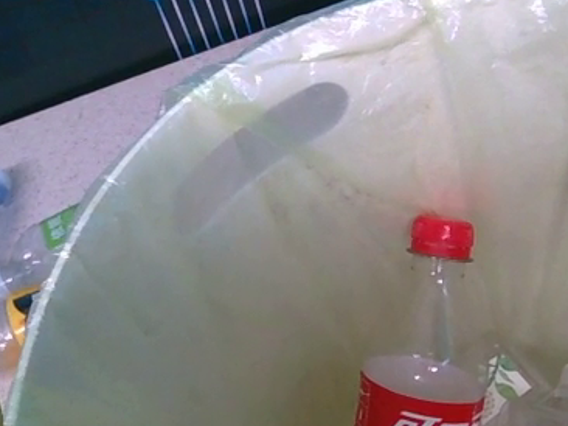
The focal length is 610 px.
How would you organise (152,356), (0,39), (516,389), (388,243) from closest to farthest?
(152,356)
(388,243)
(516,389)
(0,39)

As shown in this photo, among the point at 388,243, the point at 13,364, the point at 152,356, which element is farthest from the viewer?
the point at 13,364

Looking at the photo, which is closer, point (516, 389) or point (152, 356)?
point (152, 356)

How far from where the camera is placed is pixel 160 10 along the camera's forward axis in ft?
2.237

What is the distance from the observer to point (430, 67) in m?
0.242

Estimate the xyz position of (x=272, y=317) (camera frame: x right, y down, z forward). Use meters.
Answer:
(-0.005, 0.048, 0.285)

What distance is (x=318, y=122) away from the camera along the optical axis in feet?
0.818

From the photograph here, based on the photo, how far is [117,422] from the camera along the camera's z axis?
193mm

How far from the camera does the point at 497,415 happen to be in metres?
0.334

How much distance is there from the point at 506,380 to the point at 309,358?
0.405 ft

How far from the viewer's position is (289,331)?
296 mm

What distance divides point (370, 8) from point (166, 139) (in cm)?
8.9

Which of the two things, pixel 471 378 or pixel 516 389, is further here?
pixel 516 389

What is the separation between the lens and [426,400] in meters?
0.281

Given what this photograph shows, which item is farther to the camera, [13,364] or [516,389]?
[13,364]

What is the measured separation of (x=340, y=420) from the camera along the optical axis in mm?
351

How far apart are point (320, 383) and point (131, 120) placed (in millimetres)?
440

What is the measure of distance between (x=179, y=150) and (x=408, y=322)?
0.161 m

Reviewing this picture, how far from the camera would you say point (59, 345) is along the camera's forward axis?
17.2cm

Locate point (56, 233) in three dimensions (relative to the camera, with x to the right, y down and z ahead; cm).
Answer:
(-19.2, 1.7, 51.7)

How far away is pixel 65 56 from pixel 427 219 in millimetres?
537

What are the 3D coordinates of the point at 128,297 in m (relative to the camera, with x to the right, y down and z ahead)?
(-0.052, 0.028, 0.204)

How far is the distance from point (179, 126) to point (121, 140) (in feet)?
1.548
